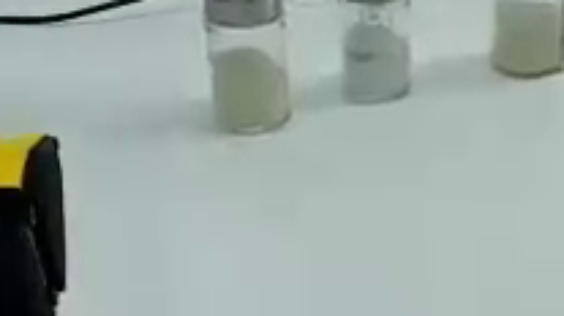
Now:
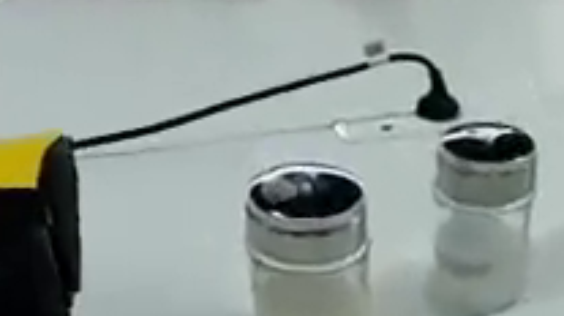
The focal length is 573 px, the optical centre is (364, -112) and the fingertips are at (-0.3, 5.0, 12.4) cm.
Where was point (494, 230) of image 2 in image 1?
[383, 25]
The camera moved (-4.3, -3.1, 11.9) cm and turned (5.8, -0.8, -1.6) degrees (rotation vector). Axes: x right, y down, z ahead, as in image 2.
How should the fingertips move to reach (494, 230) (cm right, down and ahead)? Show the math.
Match in image 1: (383, 25)
Lens distortion: too large to triangulate
Estimated depth ≈ 20.9 cm
Right of the camera ≈ 5.6 cm
Down from the camera ≈ 14.6 cm
From the fingertips = (right, down, depth) - fingertips = (5.6, 14.6, 20.9) - (-0.3, 5.0, 12.4) = (5.9, 9.6, 8.5) cm
Is that point where the fingertips would close? no
